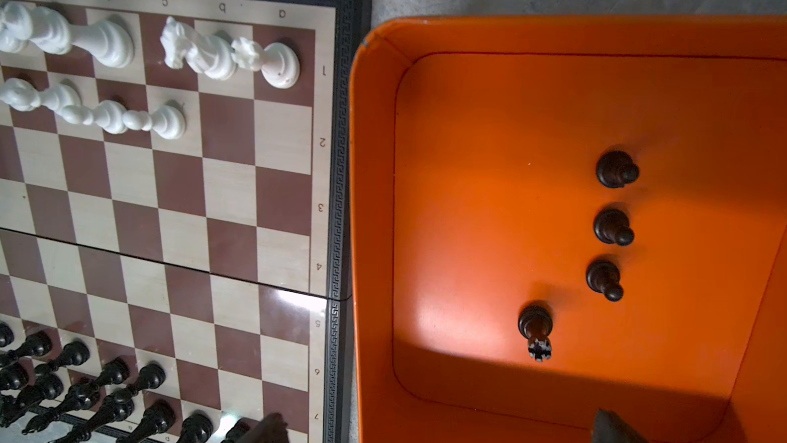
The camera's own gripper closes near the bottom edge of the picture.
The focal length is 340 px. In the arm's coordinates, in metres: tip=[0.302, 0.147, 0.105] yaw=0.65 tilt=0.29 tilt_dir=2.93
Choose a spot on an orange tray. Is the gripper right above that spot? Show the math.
Orange tray: at (371, 204)
Going straight down, the gripper lands at: (467, 293)
Gap right in the picture ≈ -0.038 m
Gap up in the picture ≈ 0.050 m
Picture right, in the arm's axes = (cos(yaw), sin(yaw)) = (cos(0.65), sin(0.65)) = (0.796, 0.605)
Picture up, in the arm's axes = (-sin(yaw), cos(yaw)) = (-0.605, 0.796)
Move = gap right × picture right + gap up × picture up = -0.038 × (0.796, 0.605) + 0.050 × (-0.605, 0.796) = (-0.060, 0.017) m
New position = tip + move = (0.302, 0.147) + (-0.060, 0.017) = (0.242, 0.164) m
Distance to move = √((-0.060)² + 0.017²) = 0.062 m
Lined up (within 0.02 m)? 0.062 ≥ 0.02, so no
